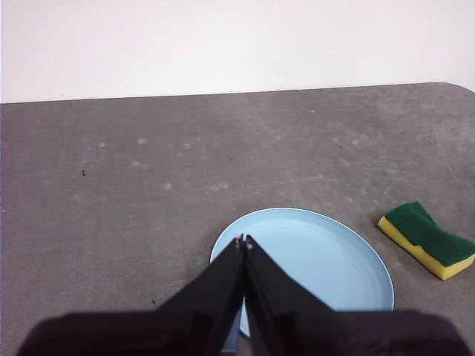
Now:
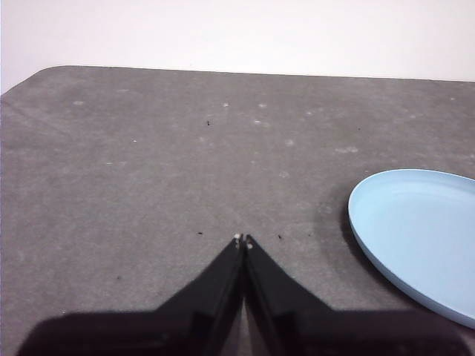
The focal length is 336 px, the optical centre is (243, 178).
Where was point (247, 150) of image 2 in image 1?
[125, 203]
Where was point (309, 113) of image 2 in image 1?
[187, 145]
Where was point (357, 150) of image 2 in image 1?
[228, 185]
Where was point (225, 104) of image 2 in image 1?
[102, 145]
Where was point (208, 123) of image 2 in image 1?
[83, 173]
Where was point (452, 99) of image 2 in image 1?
[312, 111]
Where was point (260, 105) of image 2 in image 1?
[139, 141]
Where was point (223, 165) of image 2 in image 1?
[99, 227]
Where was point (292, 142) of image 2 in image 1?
[169, 185]
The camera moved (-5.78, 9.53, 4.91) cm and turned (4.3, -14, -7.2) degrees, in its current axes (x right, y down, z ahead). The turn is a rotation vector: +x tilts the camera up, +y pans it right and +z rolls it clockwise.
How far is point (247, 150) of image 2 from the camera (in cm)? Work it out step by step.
Match in image 1: (125, 203)
Lens distortion: small
Corrected for the turn = (125, 203) rotated by (-4.3, 14, 7.2) degrees = (207, 217)
Shift in y = 217 − 150 = 67 px
Pixels from centre = 217 − 178 = 39 px
Depth = (focal length × move down − pixels from centre × move ahead) ÷ shift = (336 × 9.53 − 39 × 4.91) ÷ 67 = (3202.08 − 191.49) ÷ 67 = 3010.59 ÷ 67 = 44.9 cm
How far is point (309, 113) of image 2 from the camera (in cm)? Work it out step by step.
Match in image 1: (187, 145)
Lens distortion: small
Corrected for the turn = (187, 145) rotated by (-4.3, 14, 7.2) degrees = (272, 169)
Shift in y = 169 − 113 = 56 px
Pixels from centre = 169 − 178 = -9 px
Depth = (focal length × move down − pixels from centre × move ahead) ÷ shift = (336 × 9.53 − (-9) × 4.91) ÷ 56 = (3202.08 − (-44.19)) ÷ 56 = 3246.27 ÷ 56 = 58.0 cm
